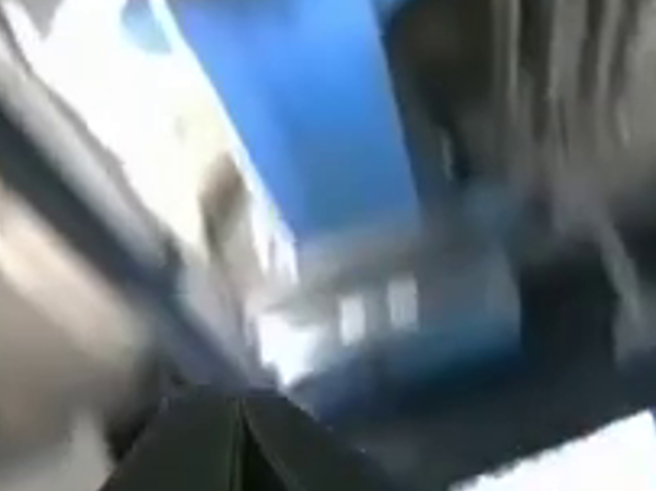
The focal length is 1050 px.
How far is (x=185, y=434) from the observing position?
0.090 metres

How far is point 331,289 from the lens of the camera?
2864 mm

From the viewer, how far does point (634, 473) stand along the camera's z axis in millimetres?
3309

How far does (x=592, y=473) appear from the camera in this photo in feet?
10.867

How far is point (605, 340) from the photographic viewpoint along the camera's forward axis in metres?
3.361

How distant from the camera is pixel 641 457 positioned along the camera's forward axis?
10.870ft

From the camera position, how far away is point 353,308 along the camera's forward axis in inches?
114.75

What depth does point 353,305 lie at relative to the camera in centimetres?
291.1
